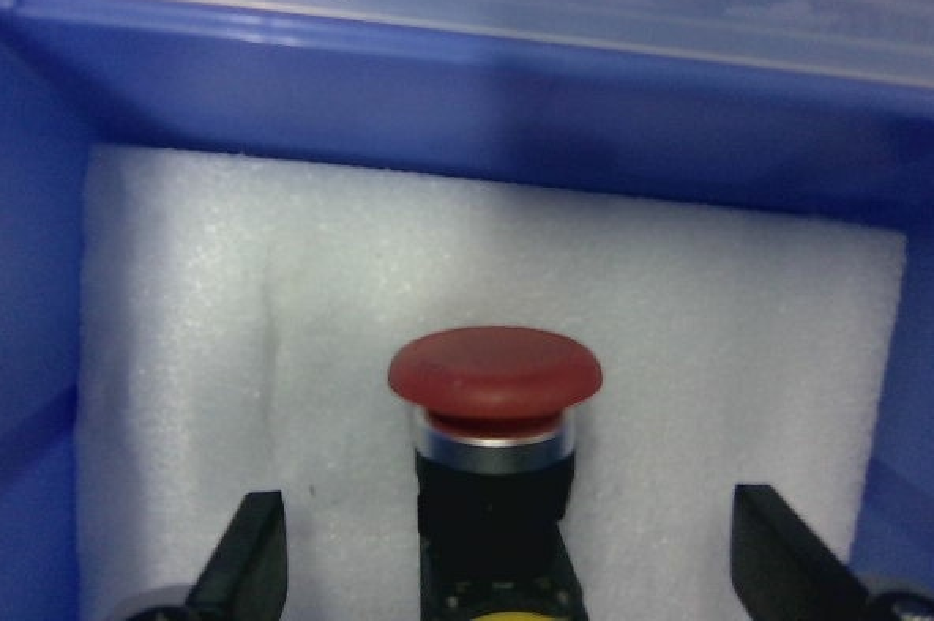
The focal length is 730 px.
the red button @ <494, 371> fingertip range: 45 mm
